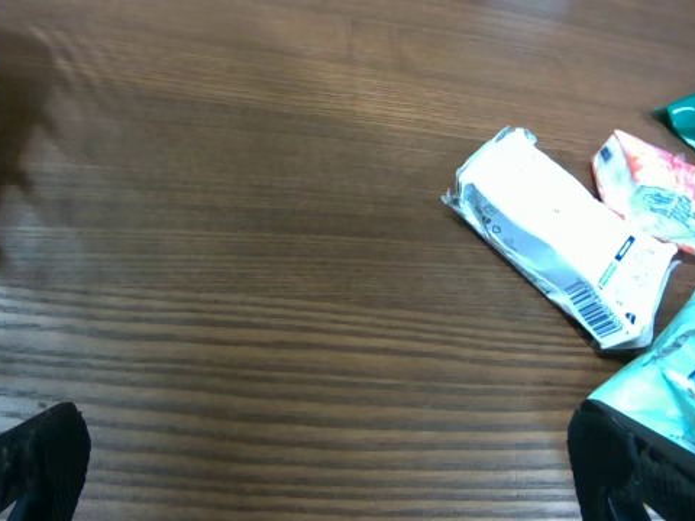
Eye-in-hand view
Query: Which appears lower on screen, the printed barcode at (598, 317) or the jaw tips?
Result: the jaw tips
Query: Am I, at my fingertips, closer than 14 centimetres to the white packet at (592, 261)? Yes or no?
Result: no
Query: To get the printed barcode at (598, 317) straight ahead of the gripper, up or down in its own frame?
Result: down
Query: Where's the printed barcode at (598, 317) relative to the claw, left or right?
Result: right
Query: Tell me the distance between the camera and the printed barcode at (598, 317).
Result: 23.1 centimetres
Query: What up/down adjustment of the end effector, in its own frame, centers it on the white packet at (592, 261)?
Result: 3.2 centimetres down
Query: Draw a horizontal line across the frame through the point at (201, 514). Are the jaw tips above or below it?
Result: above
